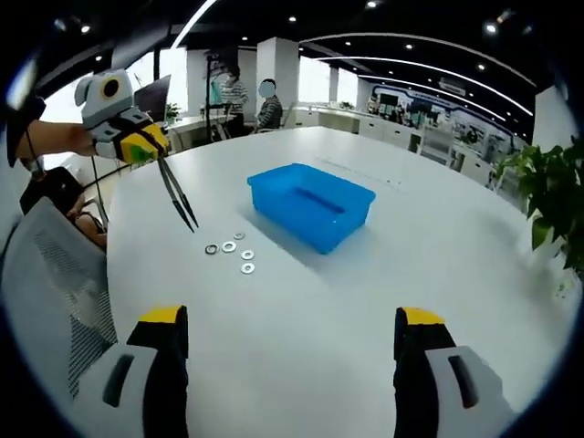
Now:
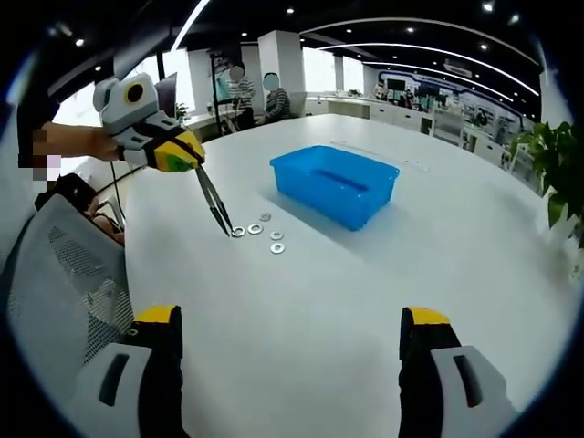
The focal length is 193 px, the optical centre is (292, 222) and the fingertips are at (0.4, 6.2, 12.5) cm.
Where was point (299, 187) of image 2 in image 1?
[274, 208]
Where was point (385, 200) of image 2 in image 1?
[359, 223]
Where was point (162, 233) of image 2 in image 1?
[142, 240]
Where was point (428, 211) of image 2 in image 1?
[404, 234]
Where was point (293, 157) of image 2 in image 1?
[271, 175]
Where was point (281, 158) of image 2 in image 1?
[259, 176]
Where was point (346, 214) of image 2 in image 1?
[317, 238]
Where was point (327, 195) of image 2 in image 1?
[299, 218]
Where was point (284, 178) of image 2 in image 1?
[260, 197]
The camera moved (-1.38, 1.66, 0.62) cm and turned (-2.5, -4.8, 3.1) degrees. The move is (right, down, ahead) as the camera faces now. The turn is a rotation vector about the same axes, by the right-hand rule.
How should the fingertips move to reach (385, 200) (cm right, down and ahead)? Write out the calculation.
In image 1: (359, 223)
Lens distortion: too large to triangulate
Depth ≈ 25.9 cm
Right of the camera ≈ 13.6 cm
Down from the camera ≈ -3.3 cm
Offset = (right, down, depth) − fingertips = (13.6, -3.3, 25.9) − (0.4, 6.2, 12.5) = (13.2, -9.5, 13.4) cm
Would the fingertips close on that exact spot? no
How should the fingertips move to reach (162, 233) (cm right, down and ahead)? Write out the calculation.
In image 1: (142, 240)
Lens distortion: too large to triangulate
Depth ≈ 24.9 cm
Right of the camera ≈ -20.1 cm
Down from the camera ≈ 1.6 cm
Offset = (right, down, depth) − fingertips = (-20.1, 1.6, 24.9) − (0.4, 6.2, 12.5) = (-20.5, -4.6, 12.4) cm
Would the fingertips close on that exact spot? no
